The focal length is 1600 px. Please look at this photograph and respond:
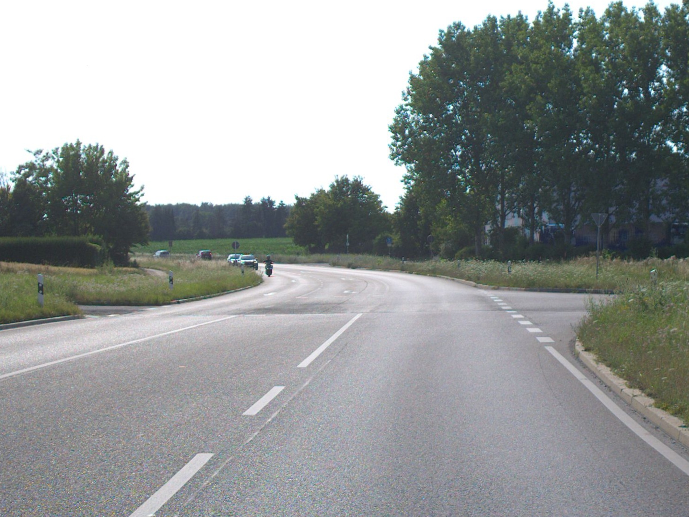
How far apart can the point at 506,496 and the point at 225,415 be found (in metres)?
5.30

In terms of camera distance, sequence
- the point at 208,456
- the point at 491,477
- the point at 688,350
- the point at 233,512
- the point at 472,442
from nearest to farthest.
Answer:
the point at 233,512
the point at 491,477
the point at 208,456
the point at 472,442
the point at 688,350

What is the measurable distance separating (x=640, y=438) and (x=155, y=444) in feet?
13.3

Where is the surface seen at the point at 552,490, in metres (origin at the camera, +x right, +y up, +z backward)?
(1.35, -1.50, -10.38)

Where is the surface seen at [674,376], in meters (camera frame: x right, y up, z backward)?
(3.35, -1.18, -16.15)

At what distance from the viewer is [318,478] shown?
10765mm

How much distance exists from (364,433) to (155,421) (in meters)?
2.04

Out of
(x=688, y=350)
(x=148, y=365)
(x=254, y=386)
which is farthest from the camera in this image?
(x=148, y=365)

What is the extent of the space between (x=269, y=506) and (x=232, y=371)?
35.8 feet

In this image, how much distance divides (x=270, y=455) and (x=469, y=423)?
290 cm

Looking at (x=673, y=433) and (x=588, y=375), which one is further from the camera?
(x=588, y=375)

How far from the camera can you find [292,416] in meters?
15.1

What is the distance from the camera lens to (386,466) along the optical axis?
11.4m

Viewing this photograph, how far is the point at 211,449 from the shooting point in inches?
488

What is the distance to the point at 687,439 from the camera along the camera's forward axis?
13.1m

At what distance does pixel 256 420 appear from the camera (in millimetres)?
14572

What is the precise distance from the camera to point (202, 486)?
10.4m

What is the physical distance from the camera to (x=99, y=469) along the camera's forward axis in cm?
1131

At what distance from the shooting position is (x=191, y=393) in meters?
17.2

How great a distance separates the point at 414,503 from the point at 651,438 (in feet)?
13.6

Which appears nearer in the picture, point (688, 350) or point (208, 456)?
point (208, 456)

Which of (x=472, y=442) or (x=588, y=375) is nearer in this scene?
(x=472, y=442)

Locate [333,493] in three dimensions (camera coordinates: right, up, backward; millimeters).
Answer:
(-67, -1470, -10064)
